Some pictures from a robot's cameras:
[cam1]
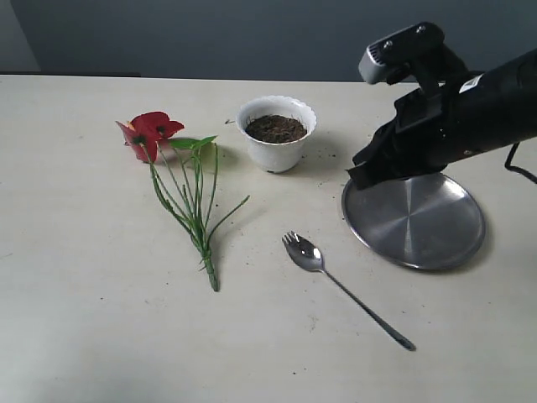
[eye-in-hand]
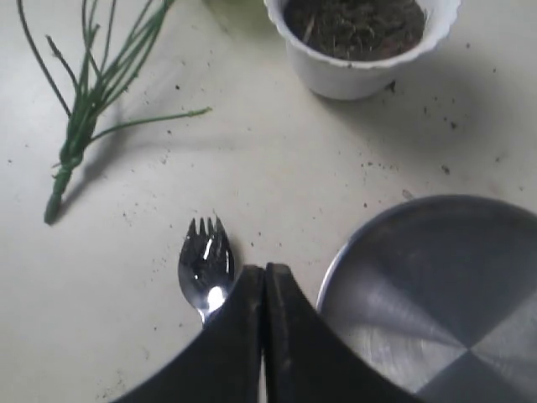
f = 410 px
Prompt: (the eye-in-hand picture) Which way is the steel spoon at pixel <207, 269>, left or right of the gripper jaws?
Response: left

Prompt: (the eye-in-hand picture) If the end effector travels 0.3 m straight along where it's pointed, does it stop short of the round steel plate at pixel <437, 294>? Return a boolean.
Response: false

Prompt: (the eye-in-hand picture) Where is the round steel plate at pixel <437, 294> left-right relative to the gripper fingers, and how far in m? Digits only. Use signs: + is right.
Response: +0.114

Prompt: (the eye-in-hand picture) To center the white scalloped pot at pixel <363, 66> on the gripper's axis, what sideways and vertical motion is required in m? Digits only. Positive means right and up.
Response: +0.060, +0.051

